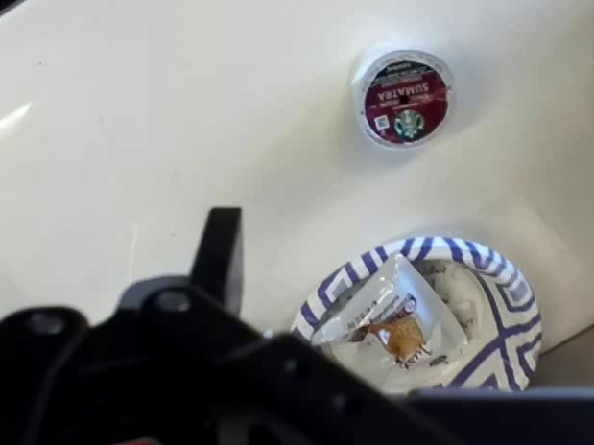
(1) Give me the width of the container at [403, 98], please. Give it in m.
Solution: About 0.044 m.
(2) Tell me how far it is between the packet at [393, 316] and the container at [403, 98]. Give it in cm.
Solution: About 12.8 cm.
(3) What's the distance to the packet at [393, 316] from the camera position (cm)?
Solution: About 38.7 cm.
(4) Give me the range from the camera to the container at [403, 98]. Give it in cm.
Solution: About 33.1 cm.
